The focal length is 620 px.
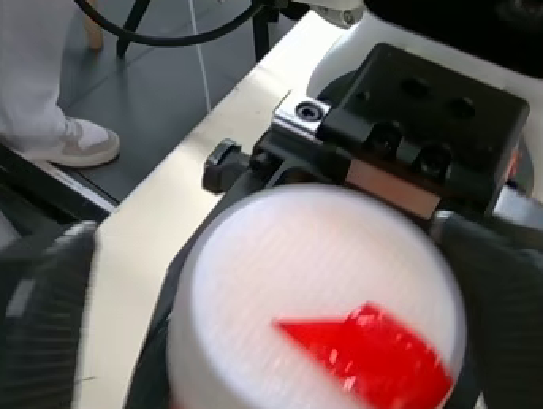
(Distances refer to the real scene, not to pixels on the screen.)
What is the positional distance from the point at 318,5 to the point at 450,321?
0.19 meters

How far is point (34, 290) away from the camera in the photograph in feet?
0.24

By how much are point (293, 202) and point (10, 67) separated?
95.1cm

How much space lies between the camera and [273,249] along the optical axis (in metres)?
0.09

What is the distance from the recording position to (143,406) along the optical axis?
0.10 m

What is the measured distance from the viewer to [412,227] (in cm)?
10.1

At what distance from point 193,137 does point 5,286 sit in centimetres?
28.6

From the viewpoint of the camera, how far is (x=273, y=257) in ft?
0.30

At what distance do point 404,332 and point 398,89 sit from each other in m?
0.06

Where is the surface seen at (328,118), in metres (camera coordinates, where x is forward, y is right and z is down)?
(0.130, 0.012, -0.018)

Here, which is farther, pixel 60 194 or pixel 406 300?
pixel 60 194

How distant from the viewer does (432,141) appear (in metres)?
0.13

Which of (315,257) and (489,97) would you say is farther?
(489,97)

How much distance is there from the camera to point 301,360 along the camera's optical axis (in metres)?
0.08

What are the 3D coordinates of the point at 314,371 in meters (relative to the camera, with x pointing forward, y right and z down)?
(0.083, 0.005, 0.022)

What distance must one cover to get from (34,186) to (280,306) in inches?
41.08

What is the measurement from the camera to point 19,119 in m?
1.02

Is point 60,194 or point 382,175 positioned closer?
point 382,175

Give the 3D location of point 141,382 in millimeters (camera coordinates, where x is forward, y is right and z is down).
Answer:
(107, -23, 31)

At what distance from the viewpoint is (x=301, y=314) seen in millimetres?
87

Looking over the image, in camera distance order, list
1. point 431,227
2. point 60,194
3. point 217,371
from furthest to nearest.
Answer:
point 60,194
point 431,227
point 217,371

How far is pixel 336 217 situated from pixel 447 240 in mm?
19

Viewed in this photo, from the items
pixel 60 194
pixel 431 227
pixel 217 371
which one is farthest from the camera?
pixel 60 194
